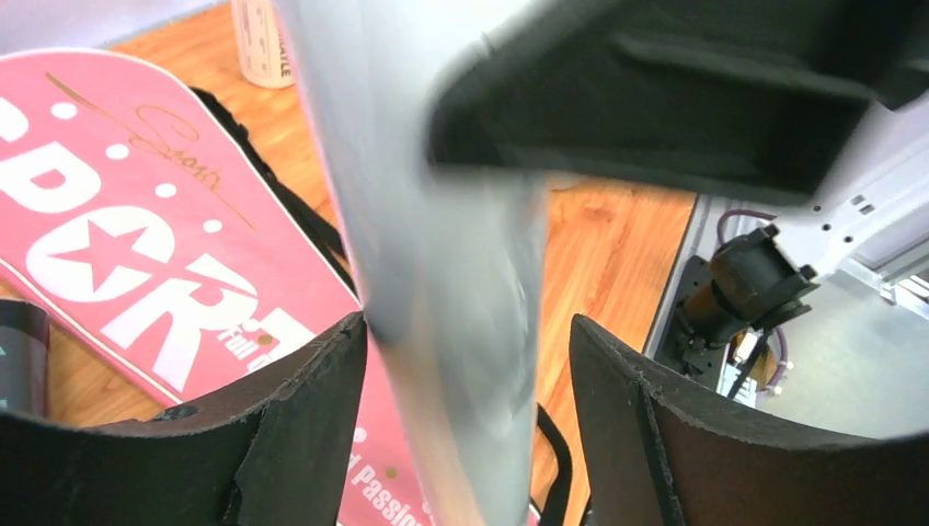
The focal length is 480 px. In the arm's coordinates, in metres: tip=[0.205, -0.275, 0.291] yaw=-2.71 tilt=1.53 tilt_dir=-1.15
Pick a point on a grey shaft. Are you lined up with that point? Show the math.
Grey shaft: pixel (443, 236)
Where the gripper would land if lowered vertically: (468, 322)
Offset right in the image ≈ -0.016 m
Offset up in the image ≈ -0.007 m (measured in the arm's xy plane; from this camera angle, the point appears above the landing spot)
Image right, in the arm's axes = (cos(yaw), sin(yaw)) = (cos(-2.71), sin(-2.71)) = (-0.908, -0.418)
Image up, in the arm's axes = (-sin(yaw), cos(yaw)) = (0.418, -0.908)
Move = offset right × image right + offset up × image up = -0.016 × (-0.908, -0.418) + (-0.007) × (0.418, -0.908) = (0.012, 0.013) m
New position = tip + move = (0.205, -0.275) + (0.012, 0.013) = (0.217, -0.262) m
Distance to move = √(0.012² + 0.013²) = 0.018 m
Lined up (within 0.02 m)? 0.018 < 0.02, so yes
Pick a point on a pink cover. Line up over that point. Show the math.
Pink cover: pixel (156, 247)
Where the gripper would land if lowered vertically: (468, 322)
Offset right in the image ≈ -0.231 m
Offset up in the image ≈ 0.189 m
Image right, in the arm's axes = (cos(yaw), sin(yaw)) = (cos(-2.71), sin(-2.71)) = (-0.908, -0.418)
Image up, in the arm's axes = (-sin(yaw), cos(yaw)) = (0.418, -0.908)
Move = offset right × image right + offset up × image up = -0.231 × (-0.908, -0.418) + 0.189 × (0.418, -0.908) = (0.289, -0.075) m
New position = tip + move = (0.205, -0.275) + (0.289, -0.075) = (0.494, -0.350) m
Distance to move = √(0.289² + (-0.075)²) = 0.299 m
Lined up before the move (within 0.02 m)? 0.299 ≥ 0.02, so no
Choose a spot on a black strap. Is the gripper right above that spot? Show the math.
Black strap: pixel (318, 229)
Where the gripper would land if lowered vertically: (468, 322)
Offset right in the image ≈ -0.099 m
Offset up in the image ≈ 0.244 m
Image right, in the arm's axes = (cos(yaw), sin(yaw)) = (cos(-2.71), sin(-2.71)) = (-0.908, -0.418)
Image up, in the arm's axes = (-sin(yaw), cos(yaw)) = (0.418, -0.908)
Move = offset right × image right + offset up × image up = -0.099 × (-0.908, -0.418) + 0.244 × (0.418, -0.908) = (0.192, -0.180) m
New position = tip + move = (0.205, -0.275) + (0.192, -0.180) = (0.397, -0.455) m
Distance to move = √(0.192² + (-0.180)²) = 0.263 m
Lined up (within 0.02 m)? 0.263 ≥ 0.02, so no
